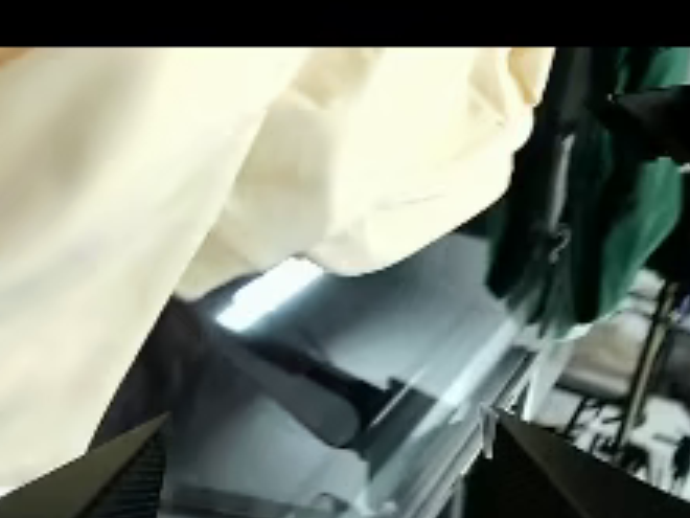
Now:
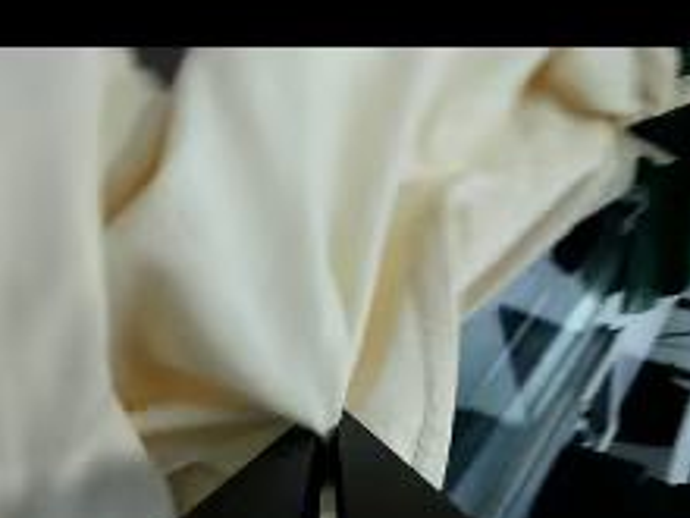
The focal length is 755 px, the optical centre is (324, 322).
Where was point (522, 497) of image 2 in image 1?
[451, 460]
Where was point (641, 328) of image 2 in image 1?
[545, 367]
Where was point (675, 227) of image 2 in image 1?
[598, 264]
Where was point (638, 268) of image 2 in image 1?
[559, 300]
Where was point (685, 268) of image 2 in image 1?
[599, 301]
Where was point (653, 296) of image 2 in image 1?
[568, 327]
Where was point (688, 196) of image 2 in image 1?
[613, 237]
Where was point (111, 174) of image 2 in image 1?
out of view
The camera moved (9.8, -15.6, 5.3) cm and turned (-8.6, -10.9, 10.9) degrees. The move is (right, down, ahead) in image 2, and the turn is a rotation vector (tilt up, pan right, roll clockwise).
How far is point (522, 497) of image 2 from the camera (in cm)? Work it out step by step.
In image 1: (451, 460)
Lens distortion: small
With the camera's turn undone = (451, 460) rotated by (8.6, 10.9, -10.9) degrees = (616, 308)
Shift in y = 308 - 497 = -189 px
Pixels from centre = 308 - 322 = -14 px
Depth = (focal length × move down - pixels from centre × move ahead) / shift = (755 × (-15.6) - (-14) × 5.3) / (-189) = (-11778 - (-74.2)) / (-189) = -11703.8 / (-189) = 61.9 cm
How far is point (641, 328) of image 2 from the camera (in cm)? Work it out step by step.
In image 1: (545, 367)
Lens distortion: small
With the camera's turn undone = (545, 367) rotated by (8.6, 10.9, -10.9) degrees = (708, 192)
Shift in y = 192 - 328 = -136 px
Pixels from centre = 192 - 322 = -130 px
Depth = (focal length × move down - pixels from centre × move ahead) / shift = (755 × (-15.6) - (-130) × 5.3) / (-136) = (-11778 - (-689)) / (-136) = -11089 / (-136) = 81.5 cm
